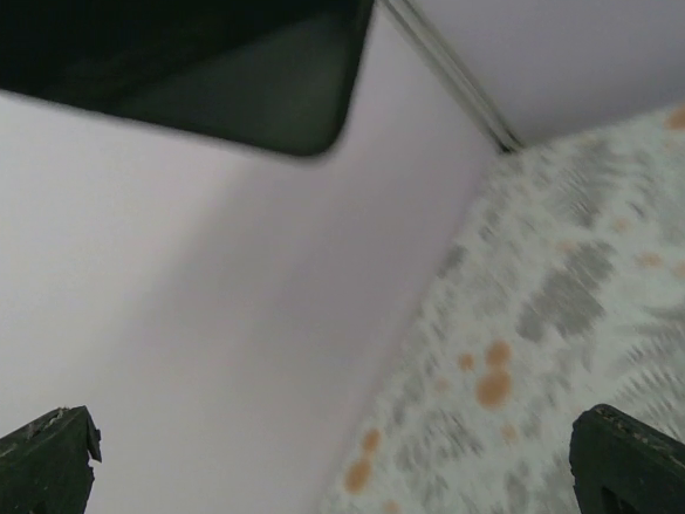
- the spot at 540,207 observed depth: 25.0 inches
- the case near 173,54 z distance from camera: 7.3 inches
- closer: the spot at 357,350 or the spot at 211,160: the spot at 211,160
